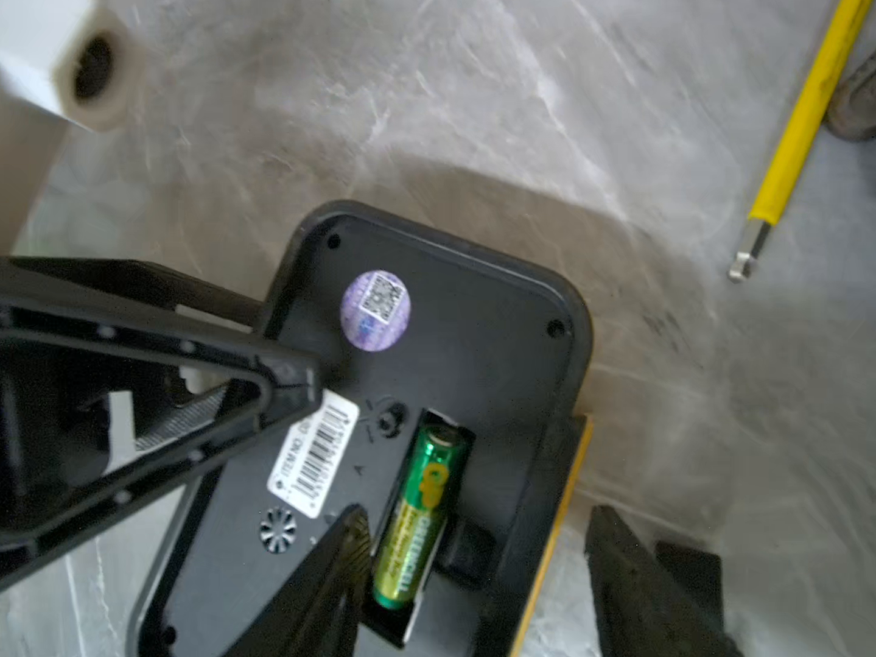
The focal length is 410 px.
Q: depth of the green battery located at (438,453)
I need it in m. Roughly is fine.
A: Close to 0.11 m.
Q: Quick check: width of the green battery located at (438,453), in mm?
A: About 14 mm.
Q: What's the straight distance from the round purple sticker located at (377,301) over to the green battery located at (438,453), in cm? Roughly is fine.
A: Approximately 5 cm.
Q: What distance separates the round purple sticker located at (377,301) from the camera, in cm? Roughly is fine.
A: Maybe 13 cm.
